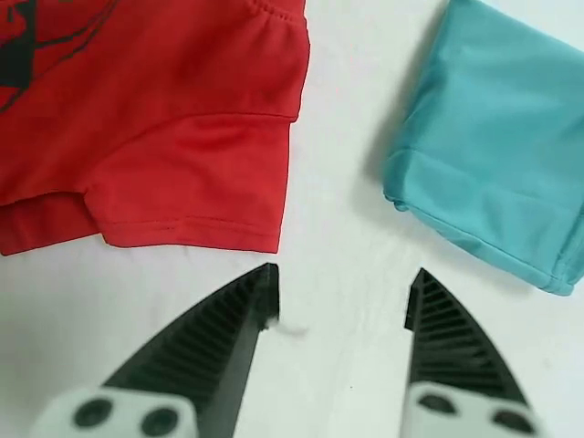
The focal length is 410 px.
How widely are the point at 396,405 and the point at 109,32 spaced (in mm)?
297

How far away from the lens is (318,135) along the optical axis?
259mm

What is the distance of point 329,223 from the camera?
266 mm

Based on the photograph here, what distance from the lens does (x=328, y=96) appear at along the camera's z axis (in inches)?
10.11

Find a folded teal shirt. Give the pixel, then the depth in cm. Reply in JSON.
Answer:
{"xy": [497, 151], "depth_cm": 24.6}

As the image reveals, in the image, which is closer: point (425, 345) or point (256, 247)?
point (425, 345)

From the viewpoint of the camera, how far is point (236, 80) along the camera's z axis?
24.4cm

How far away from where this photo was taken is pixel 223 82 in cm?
24.3

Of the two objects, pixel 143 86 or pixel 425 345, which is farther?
pixel 143 86

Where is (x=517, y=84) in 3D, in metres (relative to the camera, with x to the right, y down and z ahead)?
(0.128, -0.080, 0.245)

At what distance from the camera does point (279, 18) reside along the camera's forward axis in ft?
0.790

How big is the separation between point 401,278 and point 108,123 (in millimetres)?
205

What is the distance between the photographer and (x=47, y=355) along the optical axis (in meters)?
0.260

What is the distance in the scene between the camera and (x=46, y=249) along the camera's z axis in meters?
0.253

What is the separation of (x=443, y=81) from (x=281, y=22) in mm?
100

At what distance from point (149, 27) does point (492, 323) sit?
0.287 meters

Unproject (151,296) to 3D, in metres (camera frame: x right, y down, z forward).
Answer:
(-0.095, 0.049, 0.262)
